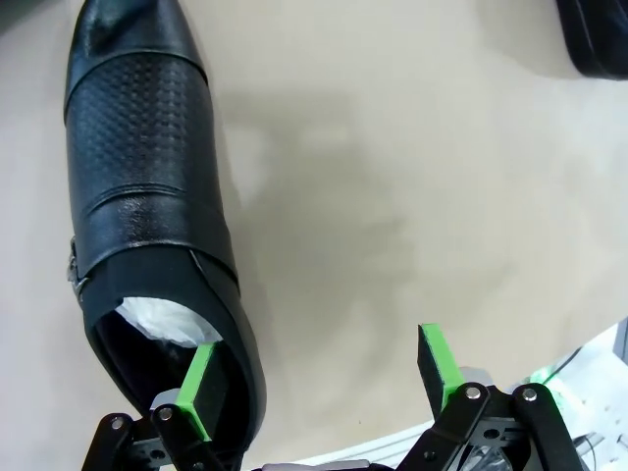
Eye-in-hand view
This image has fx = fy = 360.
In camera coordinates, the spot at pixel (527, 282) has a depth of 0.263 metres.
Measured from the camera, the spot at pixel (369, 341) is 0.250 metres away.
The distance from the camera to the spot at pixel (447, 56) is 0.204 metres.
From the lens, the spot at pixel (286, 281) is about 0.227 metres away.
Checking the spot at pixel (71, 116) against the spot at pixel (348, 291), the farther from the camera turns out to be the spot at pixel (348, 291).
